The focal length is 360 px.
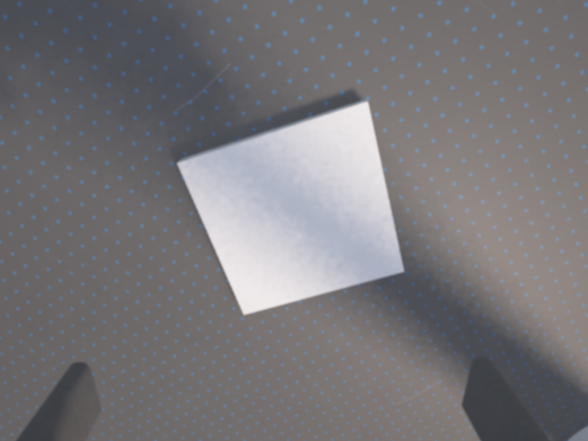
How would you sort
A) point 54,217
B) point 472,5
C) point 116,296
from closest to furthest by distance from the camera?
point 472,5 → point 54,217 → point 116,296

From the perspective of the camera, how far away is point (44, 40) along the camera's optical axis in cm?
16.0

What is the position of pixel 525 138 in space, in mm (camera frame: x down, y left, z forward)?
(-42, -118, 186)

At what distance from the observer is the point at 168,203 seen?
0.634ft

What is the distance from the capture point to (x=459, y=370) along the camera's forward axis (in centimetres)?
24.7

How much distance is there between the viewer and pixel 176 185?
0.189 meters

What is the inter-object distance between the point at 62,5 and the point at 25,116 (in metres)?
0.056

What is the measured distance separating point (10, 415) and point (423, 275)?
0.983ft

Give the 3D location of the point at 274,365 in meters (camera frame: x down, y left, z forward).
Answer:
(0.097, 0.013, 0.241)

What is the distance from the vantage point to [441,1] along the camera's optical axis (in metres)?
0.161

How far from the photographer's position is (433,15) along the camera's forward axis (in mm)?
163

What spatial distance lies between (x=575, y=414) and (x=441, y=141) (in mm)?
238

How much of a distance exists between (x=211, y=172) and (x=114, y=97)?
5.8 cm

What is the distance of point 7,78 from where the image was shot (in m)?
0.166

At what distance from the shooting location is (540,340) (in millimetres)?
239

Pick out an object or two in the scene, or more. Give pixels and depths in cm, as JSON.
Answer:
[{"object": "tile", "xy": [297, 208], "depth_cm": 18.7}]

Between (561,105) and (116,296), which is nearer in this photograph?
(561,105)

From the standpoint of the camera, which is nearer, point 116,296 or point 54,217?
point 54,217
